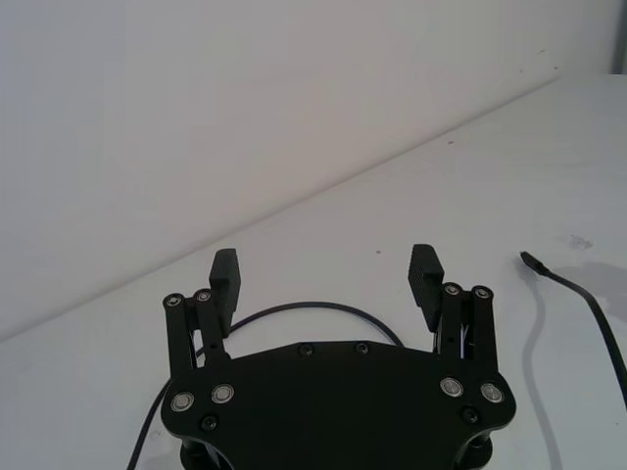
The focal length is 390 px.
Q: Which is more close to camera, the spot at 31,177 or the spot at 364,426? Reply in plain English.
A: Out of the spot at 31,177 and the spot at 364,426, closest to the camera is the spot at 364,426.
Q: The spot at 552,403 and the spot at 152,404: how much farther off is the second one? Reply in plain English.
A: The spot at 152,404 is farther from the camera than the spot at 552,403 by 3.1 inches.
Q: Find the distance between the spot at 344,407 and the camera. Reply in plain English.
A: The spot at 344,407 sits 4.0 inches from the camera.
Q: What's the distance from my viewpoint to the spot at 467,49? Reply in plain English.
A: The estimated depth of the spot at 467,49 from the camera is 25.2 inches.
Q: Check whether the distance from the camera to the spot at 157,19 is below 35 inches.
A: yes
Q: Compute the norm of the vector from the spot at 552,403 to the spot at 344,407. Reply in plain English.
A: The real-world distance between the spot at 552,403 and the spot at 344,407 is approximately 8.8 inches.
